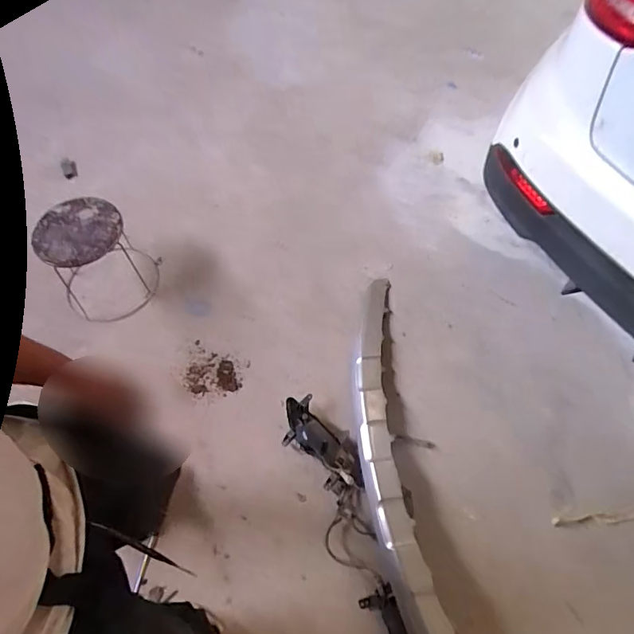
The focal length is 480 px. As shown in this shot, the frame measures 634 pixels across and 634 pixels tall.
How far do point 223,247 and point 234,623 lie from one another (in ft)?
4.421

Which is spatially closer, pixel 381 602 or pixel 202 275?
pixel 381 602

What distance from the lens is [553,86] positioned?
136.1cm

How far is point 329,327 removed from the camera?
1.760 metres

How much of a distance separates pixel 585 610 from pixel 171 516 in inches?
44.02

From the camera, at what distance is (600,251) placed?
1.252m

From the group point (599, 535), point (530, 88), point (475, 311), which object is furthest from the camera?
point (475, 311)

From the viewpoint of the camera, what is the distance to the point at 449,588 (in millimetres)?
1262

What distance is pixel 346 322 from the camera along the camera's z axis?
5.827ft

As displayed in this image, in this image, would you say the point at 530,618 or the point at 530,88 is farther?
the point at 530,88

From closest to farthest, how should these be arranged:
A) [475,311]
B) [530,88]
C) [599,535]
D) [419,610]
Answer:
[419,610], [599,535], [530,88], [475,311]

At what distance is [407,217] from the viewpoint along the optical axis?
214.9 cm

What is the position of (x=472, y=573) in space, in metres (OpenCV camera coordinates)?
(0.415, 0.683, 1.268)

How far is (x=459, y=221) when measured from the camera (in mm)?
2068

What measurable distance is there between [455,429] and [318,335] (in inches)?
23.37

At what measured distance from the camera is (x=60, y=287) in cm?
171.4

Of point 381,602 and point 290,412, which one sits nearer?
point 381,602

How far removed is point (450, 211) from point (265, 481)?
1.385 metres

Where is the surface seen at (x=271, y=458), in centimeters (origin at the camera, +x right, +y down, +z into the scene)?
(-13.9, 43.0, 144.7)

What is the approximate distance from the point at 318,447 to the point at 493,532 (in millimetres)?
538

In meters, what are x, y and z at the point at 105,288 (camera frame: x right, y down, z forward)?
(-0.820, -0.110, 1.844)

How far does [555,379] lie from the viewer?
166.5 centimetres

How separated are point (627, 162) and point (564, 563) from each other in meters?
1.030
